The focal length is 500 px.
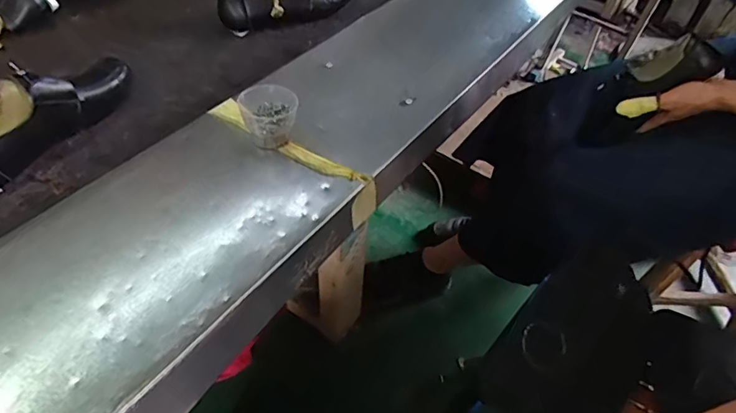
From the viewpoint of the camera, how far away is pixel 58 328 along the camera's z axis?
16.18 inches

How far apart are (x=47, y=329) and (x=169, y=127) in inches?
12.31

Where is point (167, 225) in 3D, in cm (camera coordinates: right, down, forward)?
(-19.4, 1.8, 48.4)

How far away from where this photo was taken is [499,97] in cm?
156.6

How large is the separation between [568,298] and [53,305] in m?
0.619

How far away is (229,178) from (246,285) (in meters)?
0.146

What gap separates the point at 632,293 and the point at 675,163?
1.026 ft

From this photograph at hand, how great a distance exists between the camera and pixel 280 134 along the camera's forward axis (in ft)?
1.831

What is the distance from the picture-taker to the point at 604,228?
105.2 centimetres

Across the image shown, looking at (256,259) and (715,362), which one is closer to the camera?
(256,259)

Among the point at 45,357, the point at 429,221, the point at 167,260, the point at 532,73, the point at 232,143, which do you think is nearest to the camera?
the point at 45,357

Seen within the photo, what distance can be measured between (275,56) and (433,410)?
0.852 meters

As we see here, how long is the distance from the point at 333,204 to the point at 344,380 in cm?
75.2

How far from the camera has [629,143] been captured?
882 mm

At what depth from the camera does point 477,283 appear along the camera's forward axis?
1247mm

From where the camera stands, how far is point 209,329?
16.24 inches

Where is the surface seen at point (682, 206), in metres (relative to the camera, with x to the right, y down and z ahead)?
(0.587, -0.001, 0.933)

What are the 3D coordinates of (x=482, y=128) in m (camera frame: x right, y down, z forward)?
(0.243, -0.166, 1.063)

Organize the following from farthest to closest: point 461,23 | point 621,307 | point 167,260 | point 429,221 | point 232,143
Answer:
point 429,221, point 461,23, point 621,307, point 232,143, point 167,260

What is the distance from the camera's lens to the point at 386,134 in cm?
72.9

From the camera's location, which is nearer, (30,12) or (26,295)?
(26,295)

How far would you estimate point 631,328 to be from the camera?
672 millimetres

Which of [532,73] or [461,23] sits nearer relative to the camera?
[461,23]
